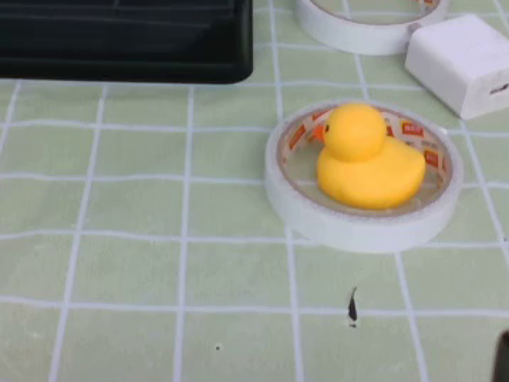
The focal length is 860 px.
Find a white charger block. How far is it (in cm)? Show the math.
Position in the image: (474, 68)
Opposite edges: (440, 99), (498, 33)
Apparent size = √((498 − 440)² + (99 − 33)²) = 88 px
Actual size ≈ 4.9 cm
Distance from the camera = focal length × actual size ÷ apparent size = 860 × 4.9 ÷ 88 = 47.9 cm
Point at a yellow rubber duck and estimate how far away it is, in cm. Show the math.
Position in the image: (368, 171)
Opposite edges: (324, 126), (403, 202)
Apparent size = √((403 − 324)² + (202 − 126)²) = 110 px
Actual size ≈ 5.1 cm
Distance from the camera = focal length × actual size ÷ apparent size = 860 × 5.1 ÷ 110 = 39.9 cm
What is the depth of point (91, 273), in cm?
38.3
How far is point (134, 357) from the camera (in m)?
0.35
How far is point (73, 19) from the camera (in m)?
0.49
